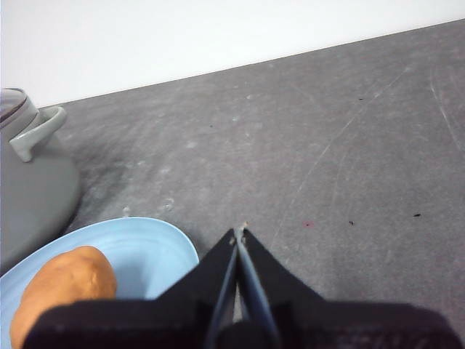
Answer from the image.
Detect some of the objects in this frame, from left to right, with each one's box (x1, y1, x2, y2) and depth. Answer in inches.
- light blue plate: [0, 217, 198, 349]; 11.9 in
- gray pot: [0, 89, 80, 274]; 12.7 in
- orange bread roll: [10, 246, 116, 349]; 9.0 in

